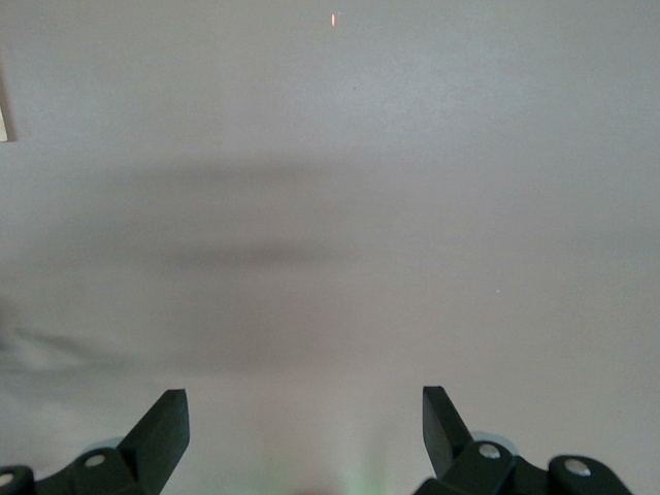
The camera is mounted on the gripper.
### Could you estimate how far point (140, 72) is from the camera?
approx. 48.5 centimeters

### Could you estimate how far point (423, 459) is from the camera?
approx. 64.4 centimeters

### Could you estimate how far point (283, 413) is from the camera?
approx. 62.2 centimeters

